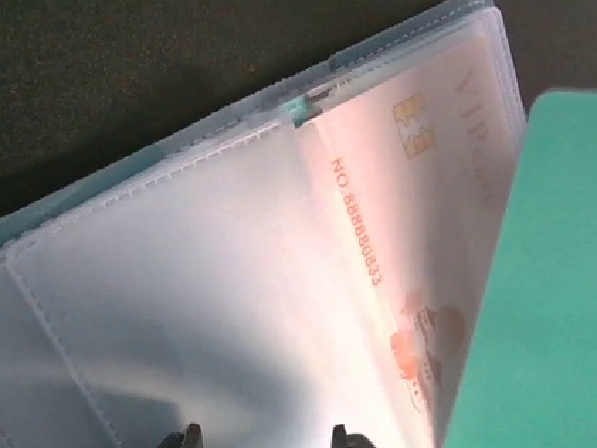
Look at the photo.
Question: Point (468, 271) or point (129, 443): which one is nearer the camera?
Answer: Point (129, 443)

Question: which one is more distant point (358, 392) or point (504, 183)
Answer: Point (504, 183)

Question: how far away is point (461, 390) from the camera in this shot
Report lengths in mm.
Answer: About 116 mm

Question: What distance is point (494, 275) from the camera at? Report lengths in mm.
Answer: About 106 mm

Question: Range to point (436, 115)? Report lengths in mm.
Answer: About 120 mm

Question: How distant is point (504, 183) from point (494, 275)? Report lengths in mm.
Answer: About 36 mm

